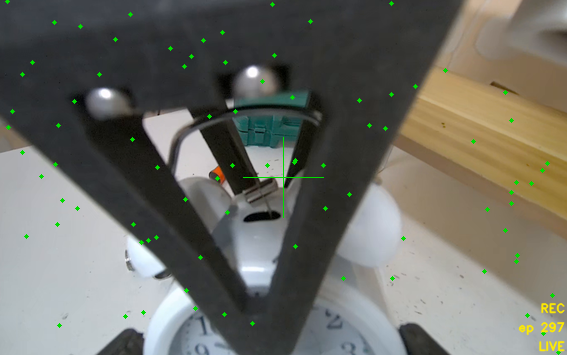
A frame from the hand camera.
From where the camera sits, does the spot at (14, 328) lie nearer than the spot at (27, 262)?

Yep.

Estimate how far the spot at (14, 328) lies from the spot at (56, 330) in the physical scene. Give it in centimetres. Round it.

3

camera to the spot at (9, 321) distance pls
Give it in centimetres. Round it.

22

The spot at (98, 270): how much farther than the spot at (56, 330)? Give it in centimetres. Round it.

4

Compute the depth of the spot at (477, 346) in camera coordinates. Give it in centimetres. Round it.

28

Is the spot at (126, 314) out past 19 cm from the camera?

Yep.

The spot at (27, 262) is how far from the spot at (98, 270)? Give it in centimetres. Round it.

7

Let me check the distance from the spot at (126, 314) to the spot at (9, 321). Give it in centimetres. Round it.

9

